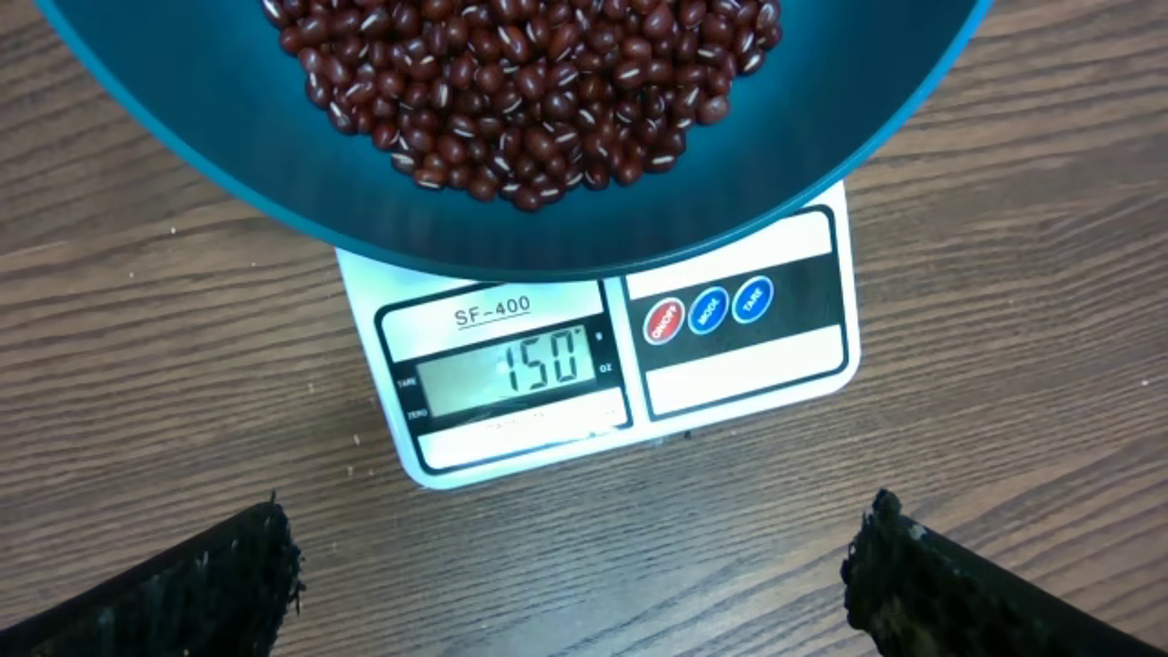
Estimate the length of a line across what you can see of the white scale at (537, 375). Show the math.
Real size ≈ 15.2 cm
Opposite edges: (373, 372), (855, 307)
Size in the image = √((855 - 373)² + (372 - 307)²) = 486 px
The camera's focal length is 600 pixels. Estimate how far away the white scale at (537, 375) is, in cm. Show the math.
Distance from the camera = focal length · real size / size in the image = 600 · 15.2 / 486 = 18.8 cm
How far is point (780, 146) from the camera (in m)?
0.127
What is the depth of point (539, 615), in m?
0.210
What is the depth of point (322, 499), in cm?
20.0
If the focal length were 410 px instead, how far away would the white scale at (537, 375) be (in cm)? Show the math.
Distance from the camera = focal length · real size / size in the image = 410 · 15.2 / 486 = 12.8 cm
